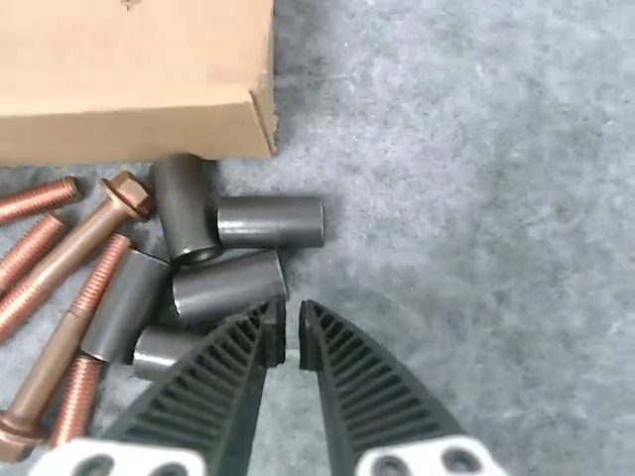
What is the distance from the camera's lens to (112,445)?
7.2 centimetres

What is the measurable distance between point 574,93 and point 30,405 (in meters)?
0.212

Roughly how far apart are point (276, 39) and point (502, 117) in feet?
0.303

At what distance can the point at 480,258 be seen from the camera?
153 millimetres

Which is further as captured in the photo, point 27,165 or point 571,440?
point 27,165

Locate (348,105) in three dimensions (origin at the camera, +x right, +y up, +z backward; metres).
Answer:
(0.008, 0.051, -0.170)

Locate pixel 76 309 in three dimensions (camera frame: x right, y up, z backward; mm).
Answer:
(-81, -23, -146)

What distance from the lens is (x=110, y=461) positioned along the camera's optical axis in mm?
71

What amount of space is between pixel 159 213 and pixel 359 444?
0.350 ft

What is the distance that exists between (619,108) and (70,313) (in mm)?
204

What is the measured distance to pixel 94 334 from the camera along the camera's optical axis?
0.137 metres

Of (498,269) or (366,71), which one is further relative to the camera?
(366,71)

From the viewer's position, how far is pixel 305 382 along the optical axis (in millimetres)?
146

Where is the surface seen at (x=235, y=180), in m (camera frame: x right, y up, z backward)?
(-0.034, 0.021, -0.165)

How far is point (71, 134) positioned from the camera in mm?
147

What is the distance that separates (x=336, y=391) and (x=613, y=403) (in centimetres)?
10.2

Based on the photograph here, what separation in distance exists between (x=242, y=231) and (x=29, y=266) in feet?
0.251

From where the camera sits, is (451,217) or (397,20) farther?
(397,20)

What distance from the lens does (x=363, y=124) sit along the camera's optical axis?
16.8 centimetres

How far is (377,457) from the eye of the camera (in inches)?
2.89

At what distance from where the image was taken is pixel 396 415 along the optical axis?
3.33 inches
